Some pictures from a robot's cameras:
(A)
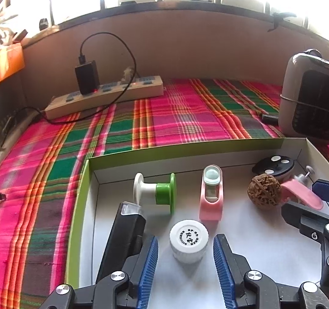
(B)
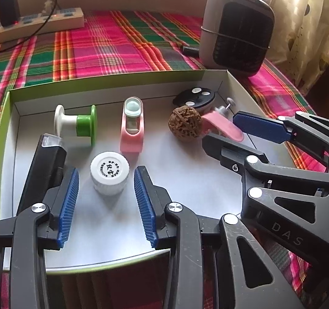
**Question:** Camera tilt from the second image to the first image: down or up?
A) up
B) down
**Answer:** A)

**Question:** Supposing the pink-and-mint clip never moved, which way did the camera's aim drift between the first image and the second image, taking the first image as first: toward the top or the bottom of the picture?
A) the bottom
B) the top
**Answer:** A)

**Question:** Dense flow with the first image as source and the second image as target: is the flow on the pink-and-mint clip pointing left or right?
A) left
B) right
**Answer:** A)

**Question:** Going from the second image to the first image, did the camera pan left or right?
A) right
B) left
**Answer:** B)

